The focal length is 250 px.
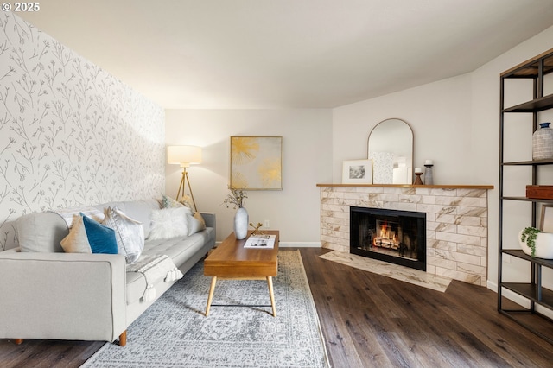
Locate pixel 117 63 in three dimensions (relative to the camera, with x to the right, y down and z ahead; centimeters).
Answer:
(-167, -127, 260)

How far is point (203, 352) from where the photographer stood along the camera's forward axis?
5.25 ft

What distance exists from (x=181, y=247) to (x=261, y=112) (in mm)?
2532

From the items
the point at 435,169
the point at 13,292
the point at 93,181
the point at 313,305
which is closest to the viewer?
the point at 13,292

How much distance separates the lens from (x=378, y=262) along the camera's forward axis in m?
3.37

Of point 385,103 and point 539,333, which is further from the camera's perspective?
point 385,103

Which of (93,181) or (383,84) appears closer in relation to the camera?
(93,181)

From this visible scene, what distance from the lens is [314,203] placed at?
4.14 metres

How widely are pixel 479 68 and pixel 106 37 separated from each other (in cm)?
373

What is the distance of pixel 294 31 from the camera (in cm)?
202

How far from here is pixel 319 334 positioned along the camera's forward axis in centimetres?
178

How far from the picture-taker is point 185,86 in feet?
10.5

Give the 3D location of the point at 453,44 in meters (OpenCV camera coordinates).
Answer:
(1.60, -1.26, 2.23)

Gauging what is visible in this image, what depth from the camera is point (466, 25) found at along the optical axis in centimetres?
195

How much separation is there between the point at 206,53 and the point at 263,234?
202cm

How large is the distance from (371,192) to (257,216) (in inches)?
71.8

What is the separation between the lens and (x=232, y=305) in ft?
7.23

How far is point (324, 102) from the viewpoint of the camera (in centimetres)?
381

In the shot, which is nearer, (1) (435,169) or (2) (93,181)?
(2) (93,181)

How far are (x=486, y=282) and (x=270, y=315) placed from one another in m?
2.33

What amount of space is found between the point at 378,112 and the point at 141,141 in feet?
11.4

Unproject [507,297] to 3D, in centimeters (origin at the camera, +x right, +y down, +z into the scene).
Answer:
(219, 108, 234)

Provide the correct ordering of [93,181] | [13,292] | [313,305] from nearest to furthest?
[13,292], [313,305], [93,181]
